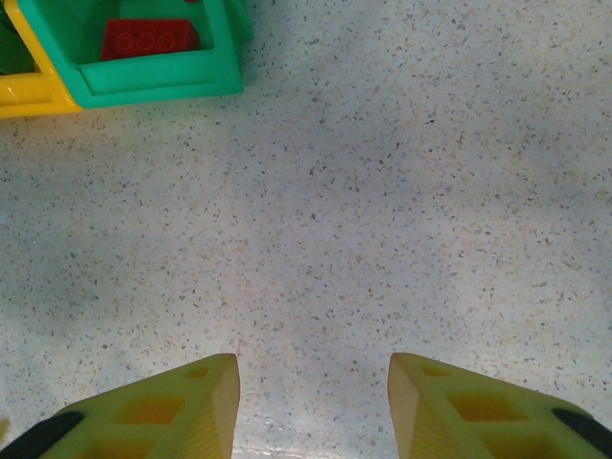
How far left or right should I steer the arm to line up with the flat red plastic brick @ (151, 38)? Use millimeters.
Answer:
left 114 millimeters
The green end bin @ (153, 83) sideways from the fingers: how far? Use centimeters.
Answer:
left 10.5 centimeters
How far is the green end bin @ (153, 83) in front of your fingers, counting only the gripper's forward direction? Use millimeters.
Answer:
197 millimeters
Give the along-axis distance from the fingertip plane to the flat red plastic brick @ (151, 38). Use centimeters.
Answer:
23.0 centimeters
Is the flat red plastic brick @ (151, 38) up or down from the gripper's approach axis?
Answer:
up
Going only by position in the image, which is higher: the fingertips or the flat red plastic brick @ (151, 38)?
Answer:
the flat red plastic brick @ (151, 38)
